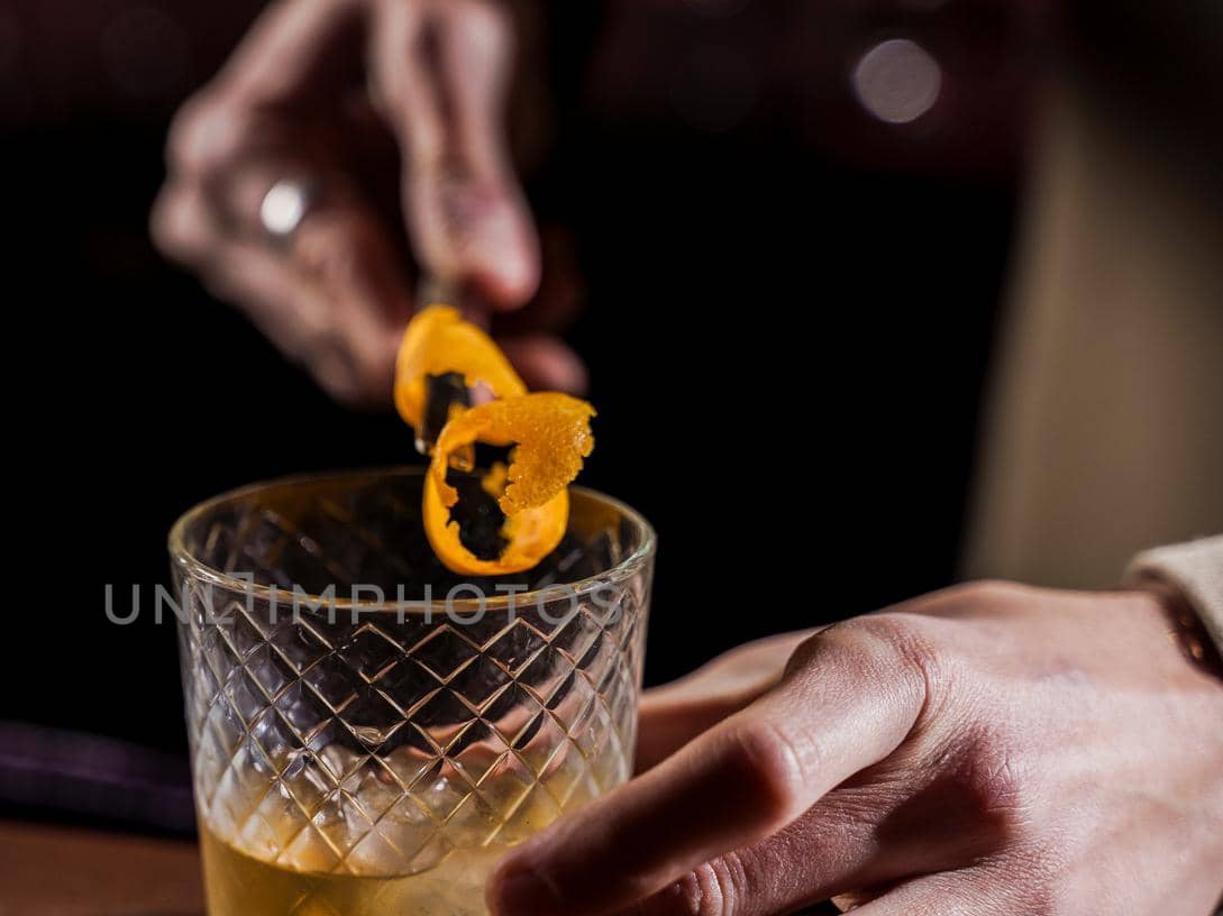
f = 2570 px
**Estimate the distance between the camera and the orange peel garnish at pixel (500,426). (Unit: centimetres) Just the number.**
44.6

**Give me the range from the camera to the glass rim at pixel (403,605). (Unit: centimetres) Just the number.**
42.1

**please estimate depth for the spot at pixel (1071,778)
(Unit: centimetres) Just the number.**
45.5

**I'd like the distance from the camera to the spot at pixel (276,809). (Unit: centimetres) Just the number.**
44.7

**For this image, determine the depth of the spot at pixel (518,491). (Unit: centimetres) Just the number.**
44.7

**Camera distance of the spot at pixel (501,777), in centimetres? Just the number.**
44.1

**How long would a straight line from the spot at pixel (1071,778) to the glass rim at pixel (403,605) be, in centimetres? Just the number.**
12.7

